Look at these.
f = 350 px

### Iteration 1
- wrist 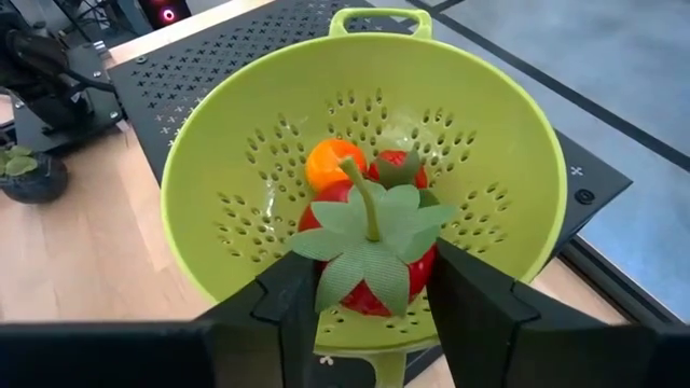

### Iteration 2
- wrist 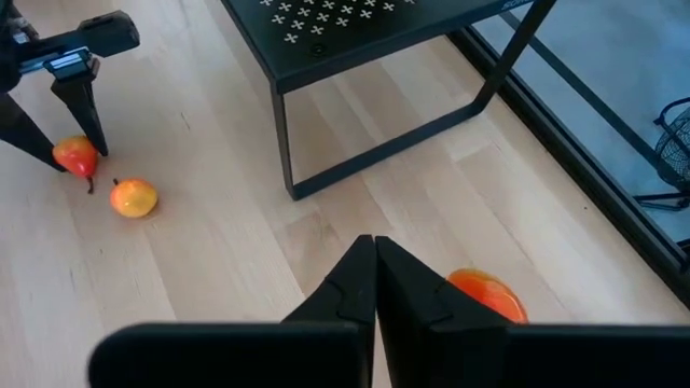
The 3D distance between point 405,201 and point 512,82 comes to 18.4 cm.
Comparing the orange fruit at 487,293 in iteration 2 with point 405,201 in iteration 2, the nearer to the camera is the orange fruit at 487,293 in iteration 2.
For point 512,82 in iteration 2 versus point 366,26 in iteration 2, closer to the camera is point 366,26 in iteration 2.
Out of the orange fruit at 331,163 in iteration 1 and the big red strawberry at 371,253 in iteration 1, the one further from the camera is the orange fruit.
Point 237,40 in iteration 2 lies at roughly 38.8 cm from the camera.
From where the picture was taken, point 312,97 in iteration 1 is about 18.9 cm away.
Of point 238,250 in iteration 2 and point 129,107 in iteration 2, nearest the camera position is point 238,250 in iteration 2.
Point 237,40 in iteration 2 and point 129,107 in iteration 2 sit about 13.4 cm from each other.
